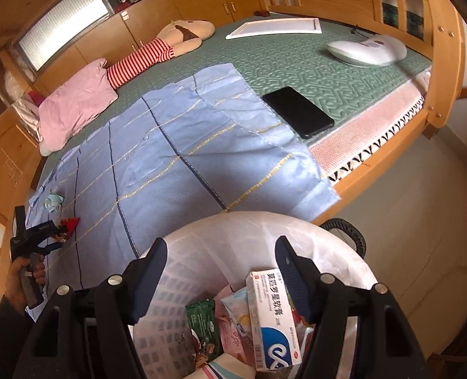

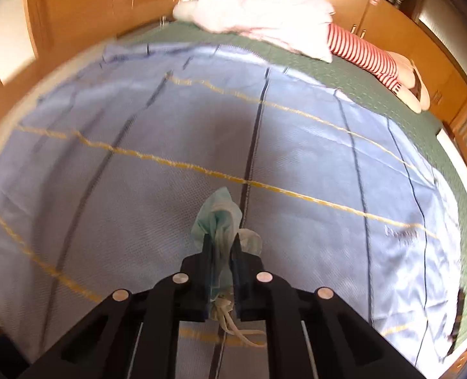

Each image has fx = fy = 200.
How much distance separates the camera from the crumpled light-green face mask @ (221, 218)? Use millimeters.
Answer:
121 mm
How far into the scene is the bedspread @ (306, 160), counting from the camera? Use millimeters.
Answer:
234 mm
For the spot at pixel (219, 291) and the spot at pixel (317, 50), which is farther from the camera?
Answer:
The spot at pixel (317, 50)
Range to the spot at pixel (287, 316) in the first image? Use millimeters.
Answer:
196 mm
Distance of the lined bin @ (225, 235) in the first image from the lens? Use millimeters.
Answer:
204 mm
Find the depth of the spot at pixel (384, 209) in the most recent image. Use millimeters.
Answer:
218 mm
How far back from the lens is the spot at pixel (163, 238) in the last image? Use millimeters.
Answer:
160 mm
